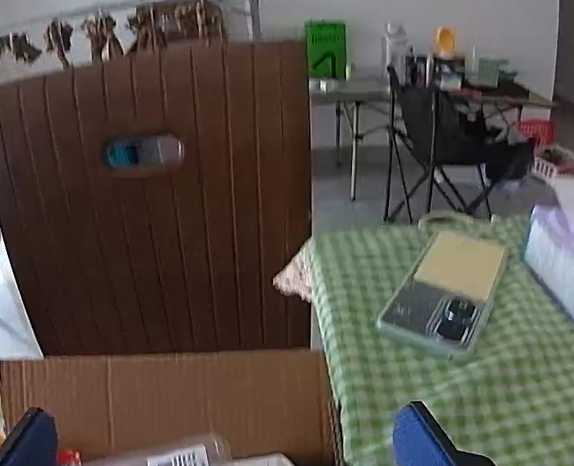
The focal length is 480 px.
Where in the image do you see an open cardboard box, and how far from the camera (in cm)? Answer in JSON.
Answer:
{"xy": [167, 394], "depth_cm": 36.6}

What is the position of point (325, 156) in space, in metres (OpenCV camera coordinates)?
(0.202, -0.397, 2.482)

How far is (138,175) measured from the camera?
53.4 cm

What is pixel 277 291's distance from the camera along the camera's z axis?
0.59 metres

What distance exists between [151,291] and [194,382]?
239 millimetres

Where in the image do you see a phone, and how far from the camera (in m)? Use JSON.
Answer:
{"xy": [446, 299], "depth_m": 0.377}

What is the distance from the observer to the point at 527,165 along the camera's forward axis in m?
1.52

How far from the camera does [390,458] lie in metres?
0.26

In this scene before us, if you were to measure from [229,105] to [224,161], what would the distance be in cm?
6.4

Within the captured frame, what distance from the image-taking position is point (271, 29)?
2162 millimetres

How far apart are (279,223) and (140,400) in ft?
0.88

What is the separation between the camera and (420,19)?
219.2 centimetres

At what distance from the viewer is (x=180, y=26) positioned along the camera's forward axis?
1.65m

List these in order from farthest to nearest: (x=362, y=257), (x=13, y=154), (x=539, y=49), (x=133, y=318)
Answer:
(x=539, y=49) > (x=133, y=318) > (x=13, y=154) > (x=362, y=257)

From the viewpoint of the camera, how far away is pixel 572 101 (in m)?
3.54

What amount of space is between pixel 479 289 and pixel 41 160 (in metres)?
0.49

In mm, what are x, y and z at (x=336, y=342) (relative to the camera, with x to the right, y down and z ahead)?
(38, 79, 347)

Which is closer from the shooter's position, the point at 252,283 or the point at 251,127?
the point at 251,127

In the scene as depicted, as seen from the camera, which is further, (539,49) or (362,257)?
(539,49)
